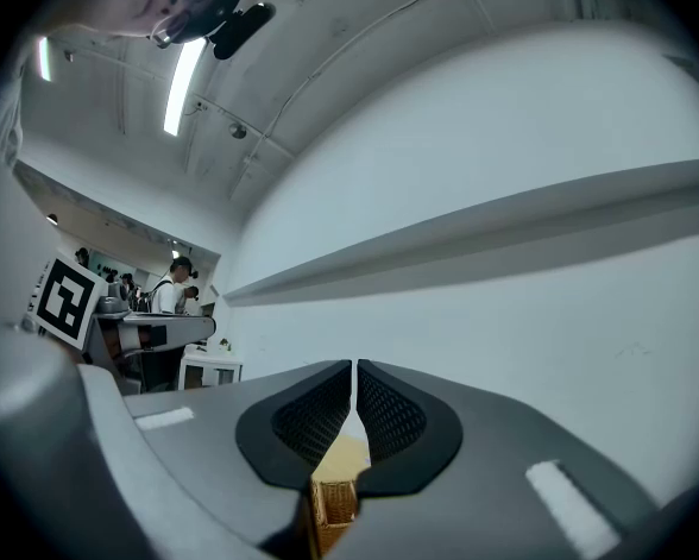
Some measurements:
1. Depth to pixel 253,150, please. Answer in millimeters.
1688 millimeters.
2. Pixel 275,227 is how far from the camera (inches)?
55.2 inches.
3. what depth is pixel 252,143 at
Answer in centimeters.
178.7 centimeters.
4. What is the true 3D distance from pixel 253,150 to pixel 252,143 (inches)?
10.3 inches.
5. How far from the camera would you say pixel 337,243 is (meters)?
0.724 meters.
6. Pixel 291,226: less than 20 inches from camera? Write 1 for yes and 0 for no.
0
